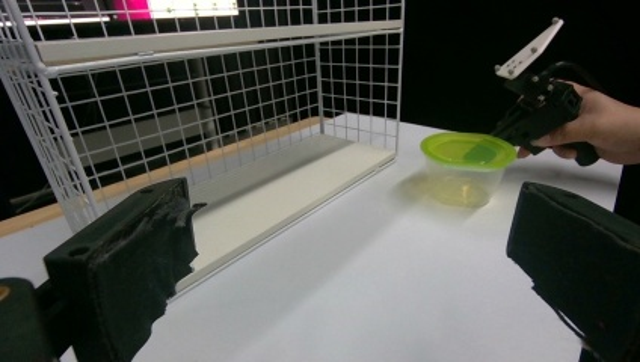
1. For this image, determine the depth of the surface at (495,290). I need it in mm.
268 mm or so.
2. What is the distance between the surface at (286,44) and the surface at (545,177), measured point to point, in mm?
Roughly 384 mm.
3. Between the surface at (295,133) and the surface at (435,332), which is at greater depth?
The surface at (295,133) is the more distant one.
